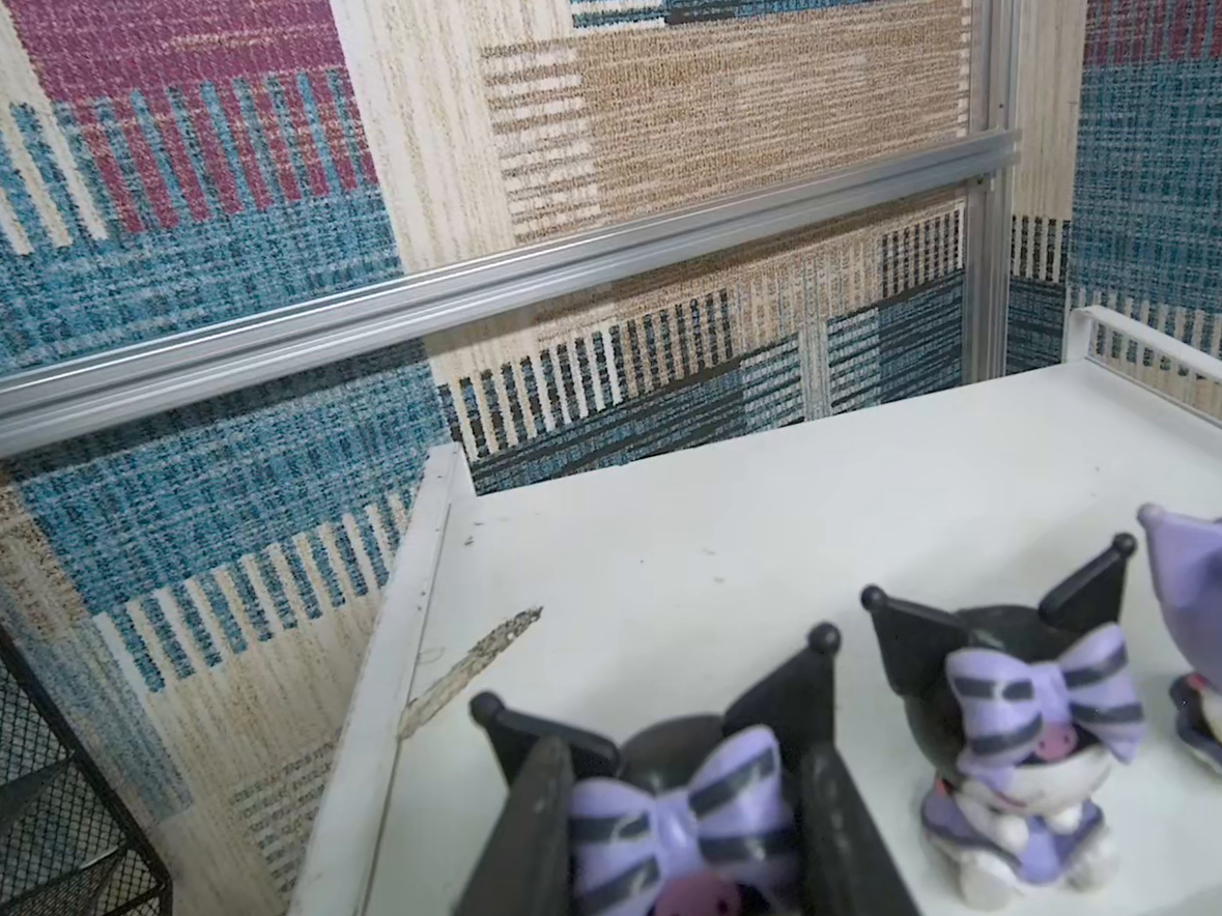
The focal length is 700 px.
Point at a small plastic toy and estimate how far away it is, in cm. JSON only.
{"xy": [1013, 681], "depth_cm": 11.1}
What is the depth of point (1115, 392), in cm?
29.6
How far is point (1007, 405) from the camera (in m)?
0.29
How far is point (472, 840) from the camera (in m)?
0.15
